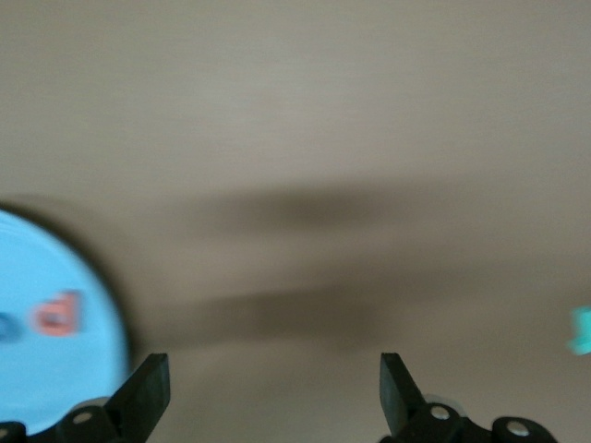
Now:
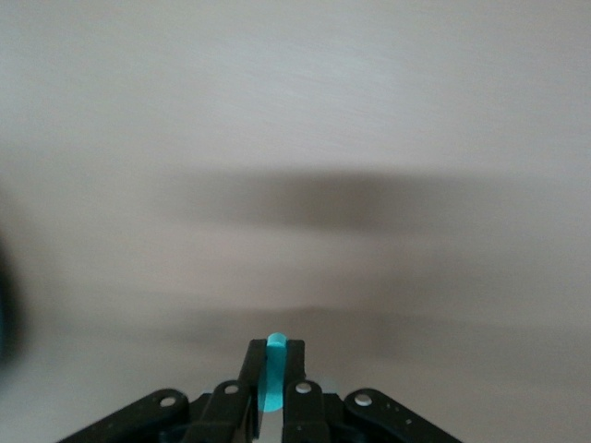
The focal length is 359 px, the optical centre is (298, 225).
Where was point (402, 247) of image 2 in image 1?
[445, 199]
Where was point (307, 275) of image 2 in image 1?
[374, 238]
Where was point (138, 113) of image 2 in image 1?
[212, 133]
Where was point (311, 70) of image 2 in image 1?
[350, 72]
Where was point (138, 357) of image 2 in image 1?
[239, 344]
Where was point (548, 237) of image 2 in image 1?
[555, 167]
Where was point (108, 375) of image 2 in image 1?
[214, 366]
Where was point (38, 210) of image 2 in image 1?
[135, 232]
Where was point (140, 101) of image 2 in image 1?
[213, 123]
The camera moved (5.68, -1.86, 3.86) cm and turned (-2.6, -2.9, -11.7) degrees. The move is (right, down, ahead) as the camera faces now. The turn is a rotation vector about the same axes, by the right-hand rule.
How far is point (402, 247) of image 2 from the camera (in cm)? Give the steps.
Match in image 1: (445, 199)
Lens distortion: small
With the camera's turn undone = (445, 199) rotated by (2.6, 2.9, 11.7) degrees = (471, 215)
Shift in x = 471 - 402 = 69 px
Pixels from centre = 471 - 298 = 173 px
Depth = (focal length × move right - pixels from centre × move ahead) / shift = (359 × 5.68 - 173 × 3.86) / 69 = (2039.12 - 667.78) / 69 = 1371.34 / 69 = 19.9 cm
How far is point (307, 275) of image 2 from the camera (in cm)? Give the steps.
Match in image 1: (374, 238)
Lens distortion: small
With the camera's turn undone = (374, 238) rotated by (2.6, 2.9, 11.7) degrees = (390, 239)
Shift in x = 390 - 307 = 83 px
Pixels from centre = 390 - 298 = 92 px
Depth = (focal length × move right - pixels from centre × move ahead) / shift = (359 × 5.68 - 92 × 3.86) / 83 = (2039.12 - 355.12) / 83 = 1684 / 83 = 20.3 cm
